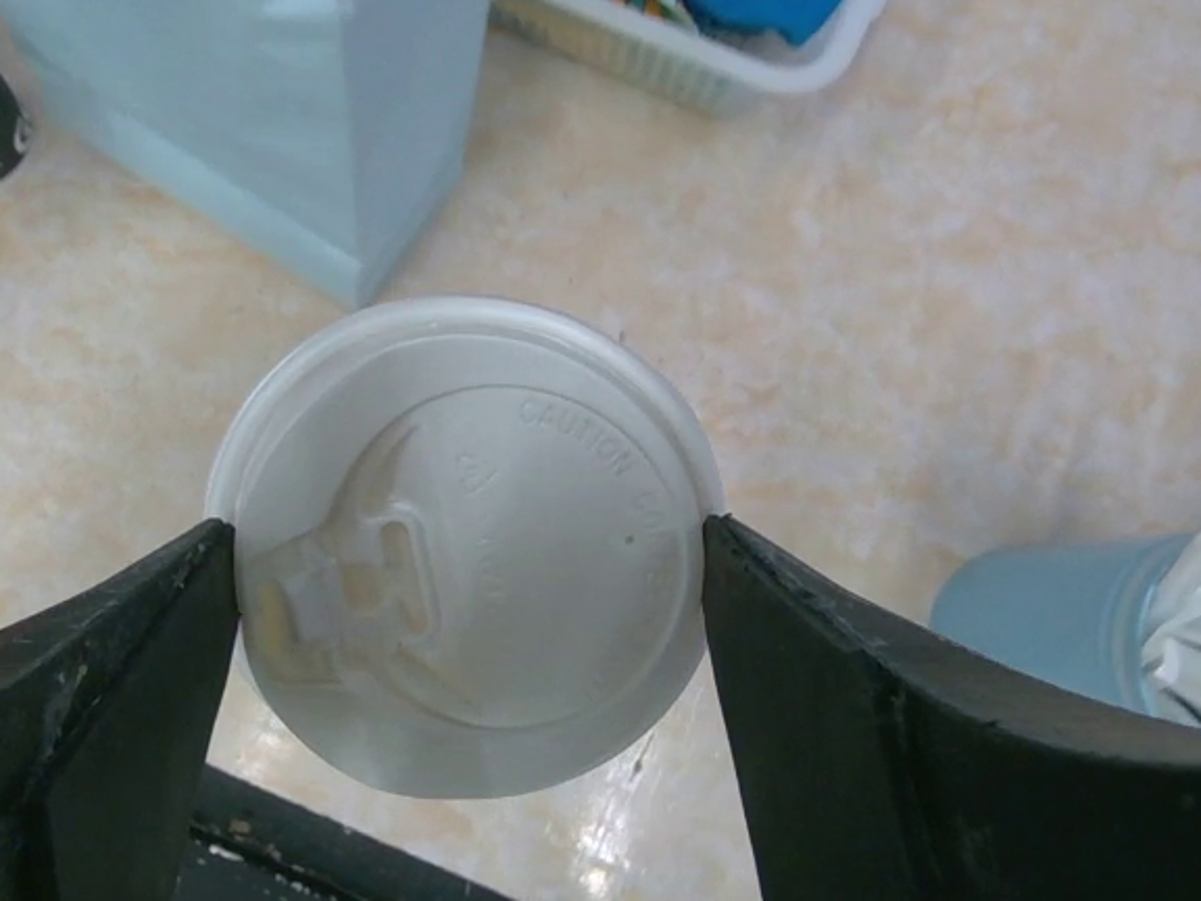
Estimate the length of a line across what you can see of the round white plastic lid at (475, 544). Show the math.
True span ≈ 8.3 cm
Edges: (412, 302), (540, 788)
Span in pixels = √((540 - 412)² + (788 - 302)²) = 503 px
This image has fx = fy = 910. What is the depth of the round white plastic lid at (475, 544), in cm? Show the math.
Distance = focal length · true span / span in pixels = 910 · 8.3 / 503 = 15.0 cm
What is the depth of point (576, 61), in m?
0.560
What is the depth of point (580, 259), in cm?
53.5
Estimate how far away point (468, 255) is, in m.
0.533
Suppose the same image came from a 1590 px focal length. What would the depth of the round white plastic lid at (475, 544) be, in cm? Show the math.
Distance = focal length · true span / span in pixels = 1590 · 8.3 / 503 = 26.2 cm
